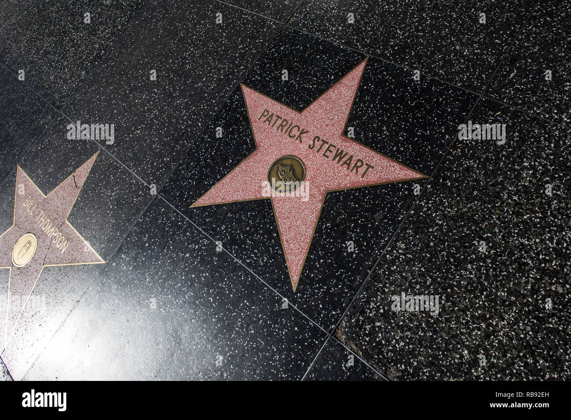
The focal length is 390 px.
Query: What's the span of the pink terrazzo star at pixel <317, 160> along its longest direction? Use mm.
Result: 773 millimetres.
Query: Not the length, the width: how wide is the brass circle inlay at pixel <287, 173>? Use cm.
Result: 14.4 centimetres.
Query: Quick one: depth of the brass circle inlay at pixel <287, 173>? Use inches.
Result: 55.5 inches.
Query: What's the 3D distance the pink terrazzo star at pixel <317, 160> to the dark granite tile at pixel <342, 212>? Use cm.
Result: 21.2 centimetres.
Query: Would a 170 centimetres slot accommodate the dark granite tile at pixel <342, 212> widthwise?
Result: Yes.
